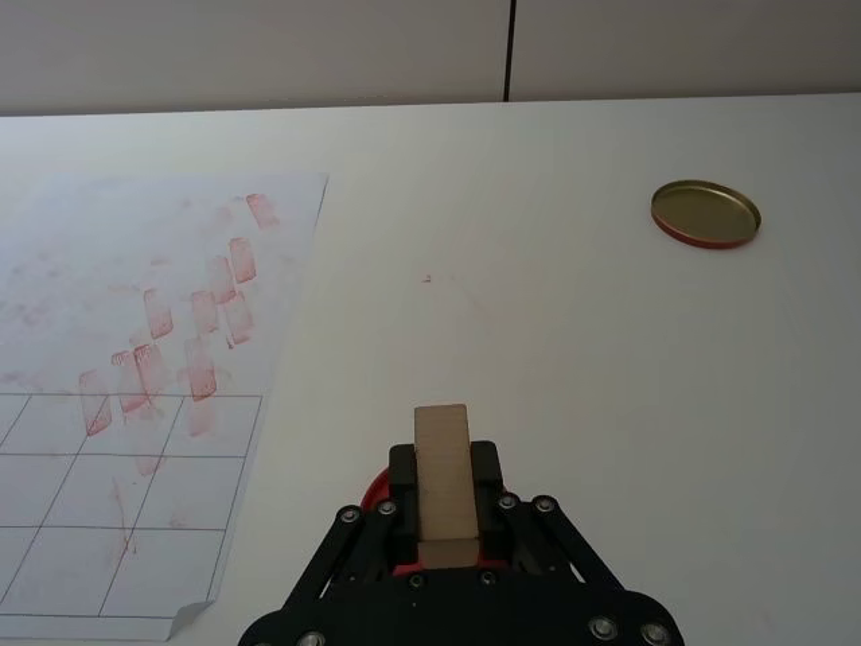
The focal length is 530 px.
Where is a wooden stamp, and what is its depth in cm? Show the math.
Pixel: (443, 451)
Edge pixels: (417, 487), (474, 485)
Size in pixels = √((474 - 417)² + (487 - 485)²) = 57 px
Actual size ≈ 1.7 cm
Depth = focal length × actual size / size in pixels = 530 × 1.7 / 57 = 15.8 cm
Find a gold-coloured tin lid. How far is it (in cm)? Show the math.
Pixel: (706, 214)
Edge pixels: (652, 204), (760, 225)
Size in pixels = √((760 - 652)² + (225 - 204)²) = 110 px
Actual size ≈ 6.5 cm
Depth = focal length × actual size / size in pixels = 530 × 6.5 / 110 = 31.3 cm
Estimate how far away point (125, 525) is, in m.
0.227
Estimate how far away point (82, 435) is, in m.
0.254
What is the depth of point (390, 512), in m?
0.148
